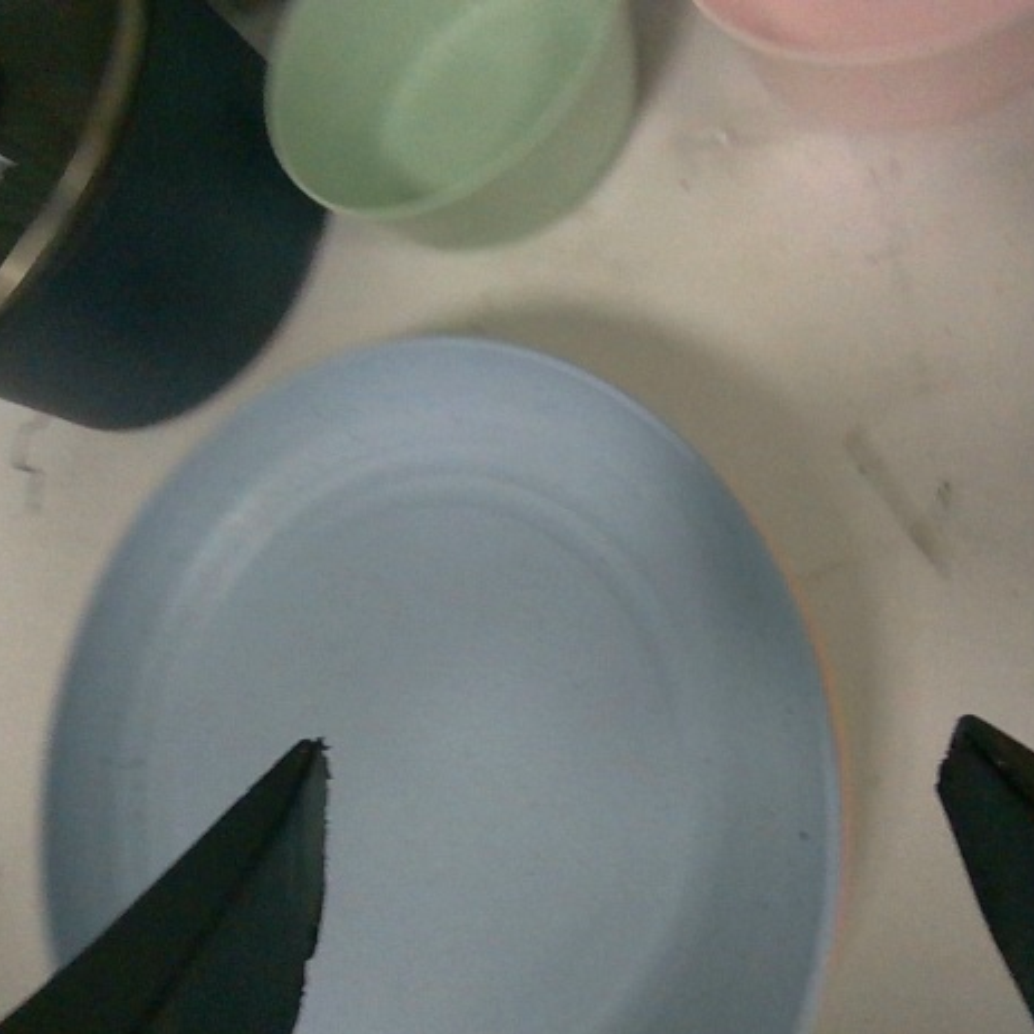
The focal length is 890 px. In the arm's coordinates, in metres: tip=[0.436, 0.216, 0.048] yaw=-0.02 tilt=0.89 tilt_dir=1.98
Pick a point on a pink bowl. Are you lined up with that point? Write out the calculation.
Pink bowl: pixel (851, 61)
Going straight down, the gripper lands at: (772, 766)
Gap right in the image: about 0.030 m
Gap up in the image: about 0.152 m
Image right, in the arm's axes = (cos(yaw), sin(yaw)) = (cos(-0.02), sin(-0.02)) = (1.000, -0.020)
Image up, in the arm's axes = (-sin(yaw), cos(yaw)) = (0.020, 1.000)
Move = gap right * image right + gap up * image up = 0.030 * (1.000, -0.020) + 0.152 * (0.020, 1.000) = (0.033, 0.151) m
Goal = tip + move = (0.436, 0.216) + (0.033, 0.151) = (0.469, 0.367) m
Distance to move = sqrt(0.033^2 + 0.151^2) = 0.155 m
Lined up (within 0.02 m)? 0.155 >= 0.02, so no
